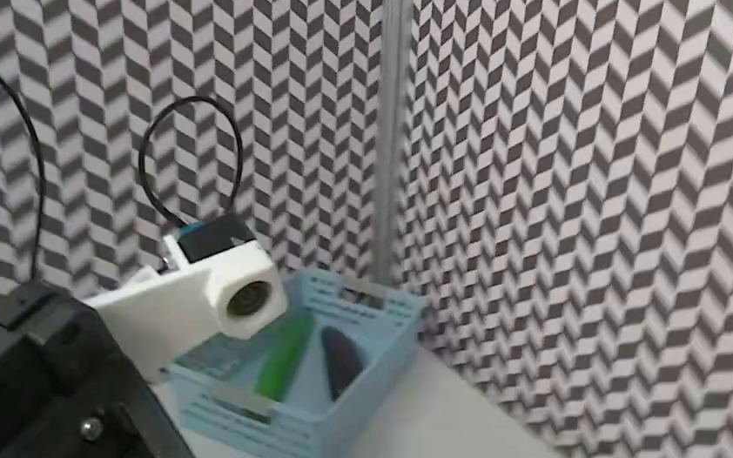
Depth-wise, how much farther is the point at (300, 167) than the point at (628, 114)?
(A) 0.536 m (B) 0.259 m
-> (B)
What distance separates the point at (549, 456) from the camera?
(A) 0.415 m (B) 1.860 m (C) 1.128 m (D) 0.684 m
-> (D)
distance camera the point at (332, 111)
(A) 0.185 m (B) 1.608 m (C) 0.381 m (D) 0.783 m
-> (D)
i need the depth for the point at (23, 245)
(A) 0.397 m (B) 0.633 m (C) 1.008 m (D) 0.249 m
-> (B)
